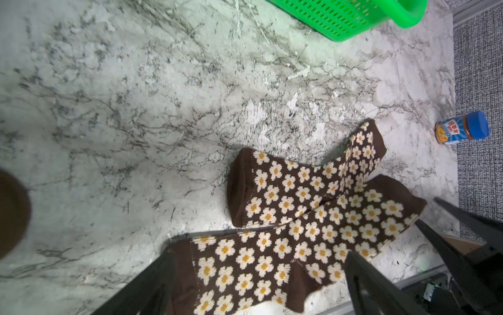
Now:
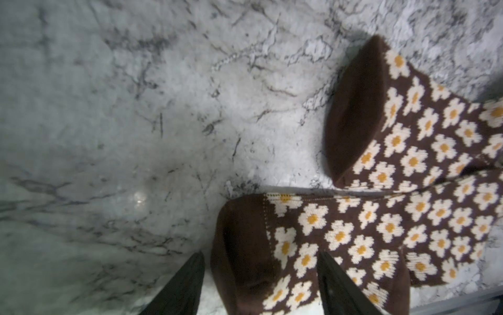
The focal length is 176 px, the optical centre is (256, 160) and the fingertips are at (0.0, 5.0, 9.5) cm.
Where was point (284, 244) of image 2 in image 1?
[205, 268]
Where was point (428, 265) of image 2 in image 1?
[319, 271]
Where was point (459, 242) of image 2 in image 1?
[338, 249]
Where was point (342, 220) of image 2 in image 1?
[245, 247]
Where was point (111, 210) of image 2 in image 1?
[93, 262]
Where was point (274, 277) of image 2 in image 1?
[198, 290]
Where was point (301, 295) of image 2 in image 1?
[225, 306]
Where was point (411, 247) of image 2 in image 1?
[304, 260]
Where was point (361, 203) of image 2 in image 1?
[257, 234]
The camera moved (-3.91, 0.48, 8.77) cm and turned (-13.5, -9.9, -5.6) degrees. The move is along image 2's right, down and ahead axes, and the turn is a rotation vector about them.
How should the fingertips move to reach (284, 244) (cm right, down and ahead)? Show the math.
Same point in image 1: (205, 268)
Lens distortion: small
Without the rotation = (205, 268) rotated by (13.5, 9.9, 5.6) degrees = (233, 211)
Parallax in x = 233 - 284 = -51 px
Pixels from centre = 233 - 256 = -23 px
Depth = (focal length · move right - pixels from centre · move ahead) / parallax = (176 · (-3.91) - (-23) · 8.77) / (-51) = (-688.16 - (-201.71)) / (-51) = -486.45 / (-51) = 9.5 cm
Right of the camera ≈ 1.5 cm
Down from the camera ≈ 4.3 cm
Offset = (right, down, depth) - fingertips = (1.5, 4.3, 9.5) - (0.0, 5.0, 9.5) = (1.5, -0.7, 0.0) cm
Between the fingers? yes
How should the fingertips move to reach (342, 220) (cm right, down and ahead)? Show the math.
Same point in image 1: (245, 247)
Lens distortion: small
Without the rotation = (245, 247) rotated by (13.5, 9.9, 5.6) degrees = (269, 200)
Parallax in x = 269 - 342 = -73 px
Pixels from centre = 269 - 256 = 13 px
Depth = (focal length · move right - pixels from centre · move ahead) / parallax = (176 · (-3.91) - 13 · 8.77) / (-73) = (-688.16 - 114.01) / (-73) = -802.17 / (-73) = 11.0 cm
Right of the camera ≈ 5.4 cm
Down from the camera ≈ 3.5 cm
Offset = (right, down, depth) - fingertips = (5.4, 3.5, 11.0) - (0.0, 5.0, 9.5) = (5.4, -1.5, 1.5) cm
Between the fingers? no
